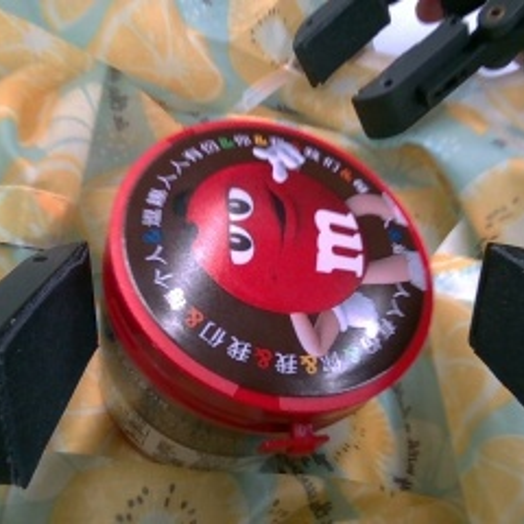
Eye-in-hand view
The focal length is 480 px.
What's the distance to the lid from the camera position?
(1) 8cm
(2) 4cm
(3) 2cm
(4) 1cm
1
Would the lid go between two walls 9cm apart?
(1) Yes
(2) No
1
